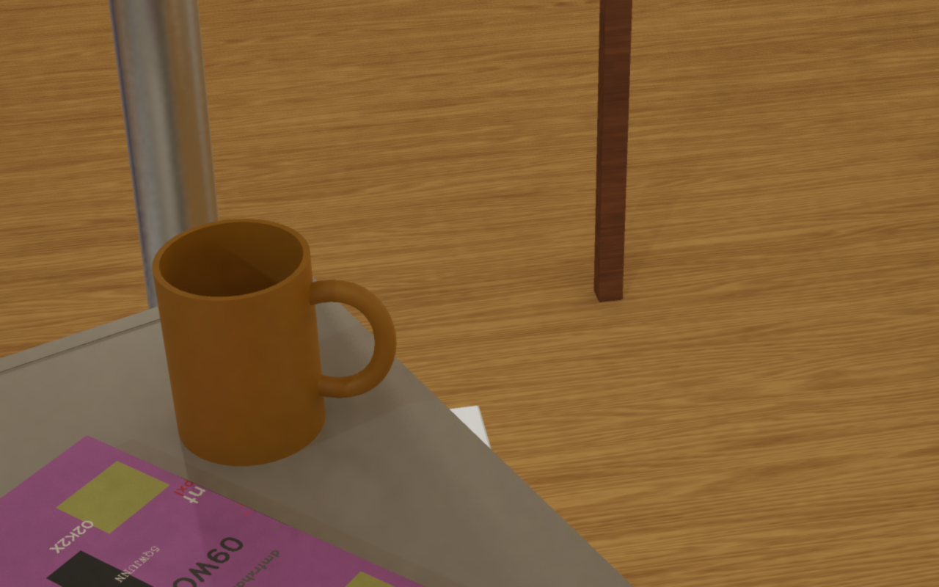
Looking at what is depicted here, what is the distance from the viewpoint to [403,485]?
27.12 inches

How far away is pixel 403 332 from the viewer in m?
3.260

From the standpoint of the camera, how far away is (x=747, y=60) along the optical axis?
14.307 ft

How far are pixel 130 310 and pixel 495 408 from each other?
34.27 inches

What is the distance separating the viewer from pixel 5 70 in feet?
14.541

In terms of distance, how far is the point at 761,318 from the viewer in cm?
326.9

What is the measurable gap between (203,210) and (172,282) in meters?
0.276

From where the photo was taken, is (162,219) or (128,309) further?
(128,309)

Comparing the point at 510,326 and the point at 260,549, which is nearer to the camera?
the point at 260,549

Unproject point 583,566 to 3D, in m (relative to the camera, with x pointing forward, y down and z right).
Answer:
(0.642, 0.113, 0.047)

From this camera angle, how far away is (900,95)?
13.604ft

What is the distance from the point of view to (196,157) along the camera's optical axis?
37.40 inches

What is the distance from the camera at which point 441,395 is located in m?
3.069

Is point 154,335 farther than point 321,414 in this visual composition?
Yes

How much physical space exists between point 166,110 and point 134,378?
221 mm

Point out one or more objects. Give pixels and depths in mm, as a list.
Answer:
- mug [254, 340]: 668 mm

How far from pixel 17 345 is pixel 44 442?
264.0 cm

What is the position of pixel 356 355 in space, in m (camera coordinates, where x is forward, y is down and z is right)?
(0.775, 0.031, -0.057)
